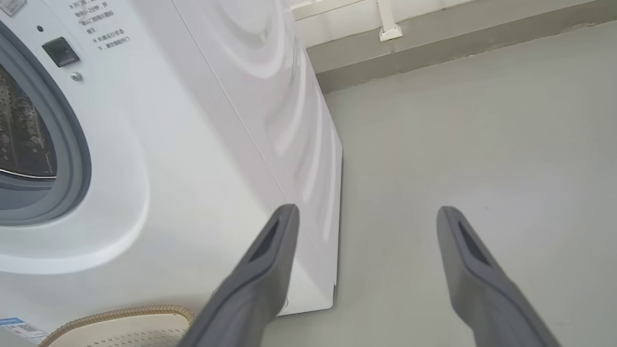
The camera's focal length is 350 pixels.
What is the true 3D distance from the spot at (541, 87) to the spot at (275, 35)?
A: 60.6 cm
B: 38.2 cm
A
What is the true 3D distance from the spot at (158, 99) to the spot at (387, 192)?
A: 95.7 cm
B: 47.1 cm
B
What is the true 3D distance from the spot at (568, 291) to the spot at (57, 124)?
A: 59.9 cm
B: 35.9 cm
A
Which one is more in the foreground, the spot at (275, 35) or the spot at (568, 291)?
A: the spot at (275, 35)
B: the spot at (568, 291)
B
